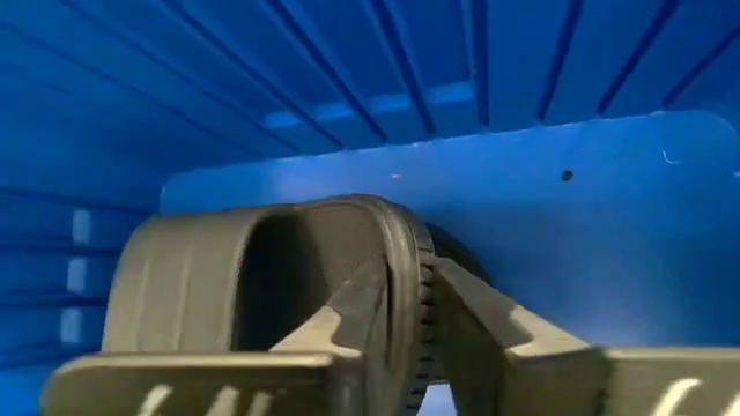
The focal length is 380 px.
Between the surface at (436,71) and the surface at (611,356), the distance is 150 mm.
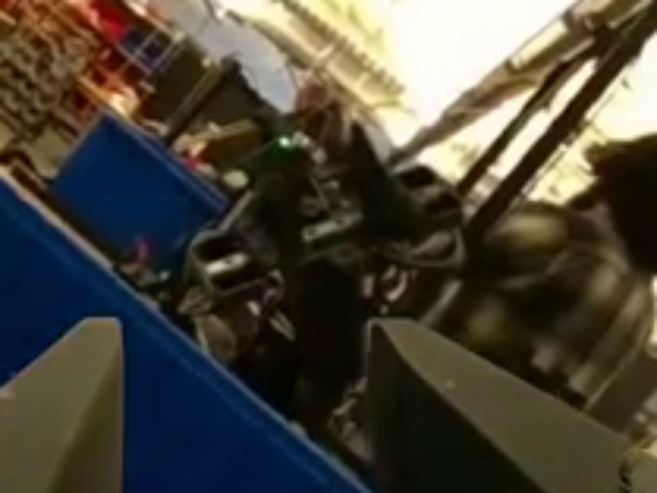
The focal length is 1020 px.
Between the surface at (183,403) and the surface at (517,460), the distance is 507 mm.
